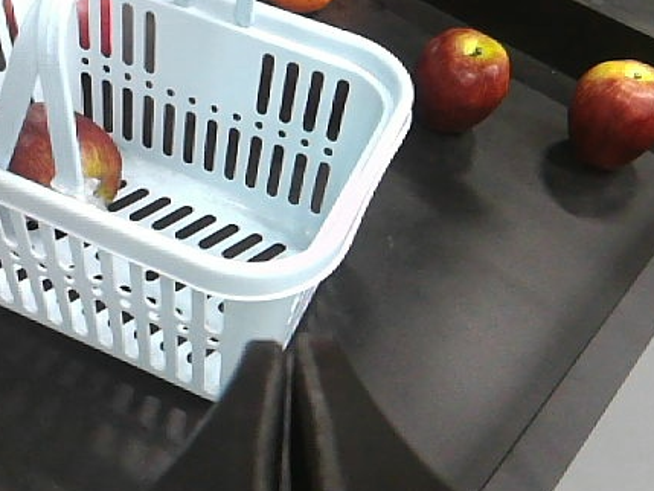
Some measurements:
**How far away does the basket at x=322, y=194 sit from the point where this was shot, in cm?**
That's 51.7 cm.

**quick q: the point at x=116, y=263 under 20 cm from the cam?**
no

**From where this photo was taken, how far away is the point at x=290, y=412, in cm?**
10.6 cm, roughly.

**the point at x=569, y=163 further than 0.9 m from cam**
no

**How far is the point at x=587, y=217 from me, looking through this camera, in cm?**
It's roughly 58.2 cm from the lens.

